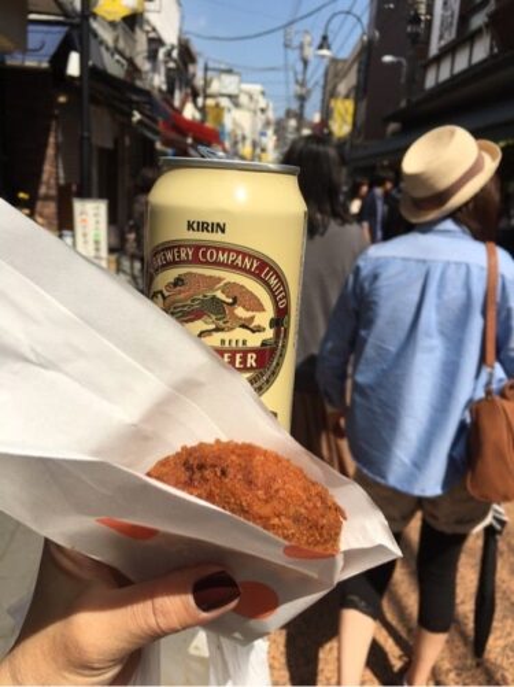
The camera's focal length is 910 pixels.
Judging by the image, how wide do you think the black trousers at pixel (428, 580) is? A rough figure will do.
Answer:
~0.4 m
The pedestrian at pixel (320, 288) and the wide-brim straw hat at pixel (444, 172): which of them is farther from the lens?
Answer:
The pedestrian
